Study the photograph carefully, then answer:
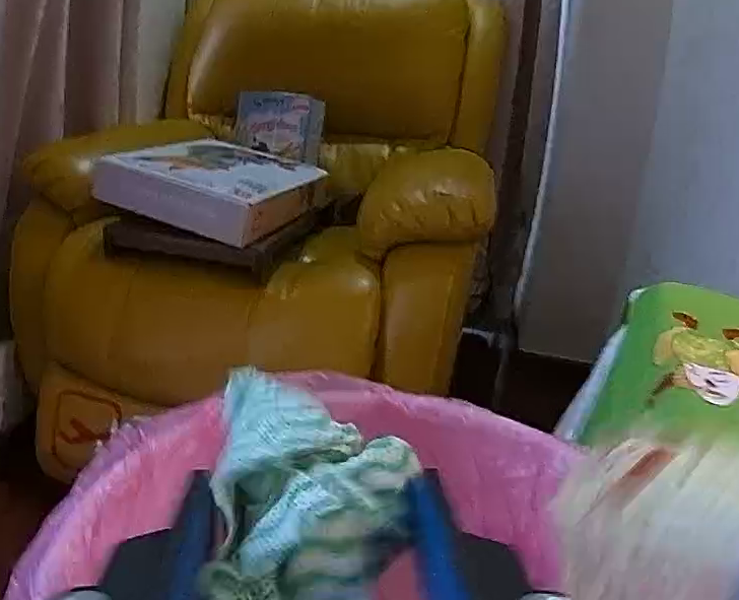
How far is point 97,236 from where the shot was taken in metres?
1.010

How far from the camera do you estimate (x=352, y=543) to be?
0.343 feet

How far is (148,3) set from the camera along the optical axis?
1.430 meters

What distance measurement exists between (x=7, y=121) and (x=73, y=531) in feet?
3.988

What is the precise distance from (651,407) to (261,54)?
4.403ft

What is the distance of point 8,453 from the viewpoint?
3.778 ft

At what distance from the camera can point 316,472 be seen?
0.364ft

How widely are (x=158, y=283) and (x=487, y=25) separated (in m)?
1.050

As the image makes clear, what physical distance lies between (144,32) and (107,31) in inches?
6.83

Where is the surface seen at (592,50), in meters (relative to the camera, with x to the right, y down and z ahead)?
(0.562, -0.625, 1.411)

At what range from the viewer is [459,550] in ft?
0.303

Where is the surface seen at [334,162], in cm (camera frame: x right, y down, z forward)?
(-7.5, -30.4, 136.7)

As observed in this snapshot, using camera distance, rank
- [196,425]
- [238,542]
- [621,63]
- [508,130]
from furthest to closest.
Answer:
1. [508,130]
2. [621,63]
3. [196,425]
4. [238,542]

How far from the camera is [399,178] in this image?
41.09 inches

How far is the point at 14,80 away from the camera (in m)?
1.097

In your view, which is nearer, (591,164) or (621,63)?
(621,63)

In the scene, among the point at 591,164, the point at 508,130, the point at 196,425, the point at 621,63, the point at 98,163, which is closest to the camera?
the point at 196,425

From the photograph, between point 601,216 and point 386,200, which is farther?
point 601,216

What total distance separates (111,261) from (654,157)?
127.7cm

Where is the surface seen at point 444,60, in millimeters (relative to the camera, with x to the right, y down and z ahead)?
(183, -569, 1410)

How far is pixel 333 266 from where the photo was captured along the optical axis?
101.7 cm

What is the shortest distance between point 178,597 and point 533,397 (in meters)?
1.751

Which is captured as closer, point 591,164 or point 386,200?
point 386,200
